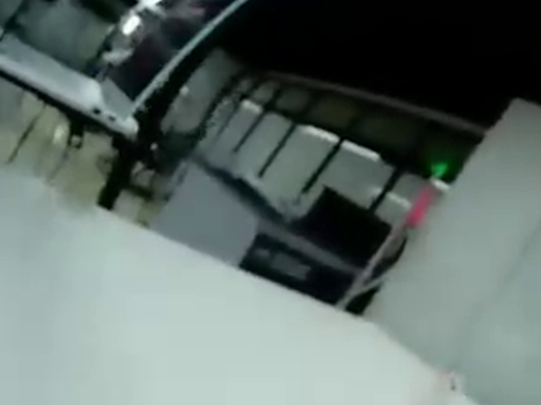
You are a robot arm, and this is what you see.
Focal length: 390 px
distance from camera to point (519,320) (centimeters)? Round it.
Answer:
155 centimeters.
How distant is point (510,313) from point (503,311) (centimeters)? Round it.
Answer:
4 centimeters.
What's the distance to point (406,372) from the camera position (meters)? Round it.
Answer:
0.62 meters.
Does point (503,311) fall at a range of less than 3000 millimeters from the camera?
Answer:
Yes.
